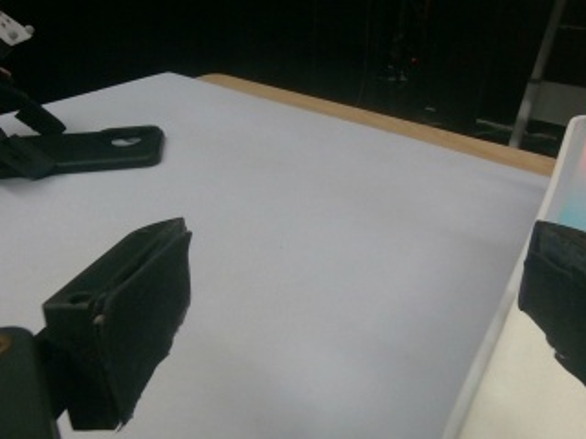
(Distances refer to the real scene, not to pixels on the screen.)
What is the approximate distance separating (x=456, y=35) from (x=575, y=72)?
19.36 inches

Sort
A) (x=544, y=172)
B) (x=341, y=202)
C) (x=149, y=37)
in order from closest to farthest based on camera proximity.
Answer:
(x=341, y=202) < (x=544, y=172) < (x=149, y=37)

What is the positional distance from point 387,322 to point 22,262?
0.244 metres

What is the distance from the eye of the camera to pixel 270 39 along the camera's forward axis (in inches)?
59.90

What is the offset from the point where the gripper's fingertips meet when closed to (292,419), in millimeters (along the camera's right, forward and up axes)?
(-15, 72, -86)

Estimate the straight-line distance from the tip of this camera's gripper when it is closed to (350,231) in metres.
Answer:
0.190

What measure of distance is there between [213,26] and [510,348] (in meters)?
1.590

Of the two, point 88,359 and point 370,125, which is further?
point 370,125

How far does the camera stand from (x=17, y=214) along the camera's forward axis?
1.060 feet

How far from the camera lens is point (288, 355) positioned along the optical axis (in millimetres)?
212

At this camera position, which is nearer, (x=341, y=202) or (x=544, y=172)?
(x=341, y=202)

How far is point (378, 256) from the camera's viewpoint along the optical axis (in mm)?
276

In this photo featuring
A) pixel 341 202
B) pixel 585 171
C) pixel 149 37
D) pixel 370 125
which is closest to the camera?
pixel 585 171

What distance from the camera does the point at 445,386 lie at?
194mm

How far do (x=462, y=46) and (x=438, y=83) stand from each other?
238 millimetres

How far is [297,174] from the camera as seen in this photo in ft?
1.226

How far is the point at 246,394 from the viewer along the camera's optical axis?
0.195m

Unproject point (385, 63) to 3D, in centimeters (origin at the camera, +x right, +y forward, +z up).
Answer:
(42.5, 179.4, 71.6)

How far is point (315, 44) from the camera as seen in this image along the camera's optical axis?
149.5 cm

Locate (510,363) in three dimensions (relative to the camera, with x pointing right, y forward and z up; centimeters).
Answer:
(11.4, 20.1, -7.5)

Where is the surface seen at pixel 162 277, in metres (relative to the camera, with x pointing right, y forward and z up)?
(-0.026, 0.080, -0.011)

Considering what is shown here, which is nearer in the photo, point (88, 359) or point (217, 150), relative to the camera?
point (88, 359)

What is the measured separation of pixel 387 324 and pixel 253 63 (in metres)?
1.531

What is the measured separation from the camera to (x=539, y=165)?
0.420 metres

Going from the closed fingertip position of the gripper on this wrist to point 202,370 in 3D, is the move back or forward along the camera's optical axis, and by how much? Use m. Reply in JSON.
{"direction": "forward", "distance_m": 0.095}

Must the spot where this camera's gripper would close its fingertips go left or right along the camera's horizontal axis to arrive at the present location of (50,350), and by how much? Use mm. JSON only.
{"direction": "left", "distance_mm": 53}
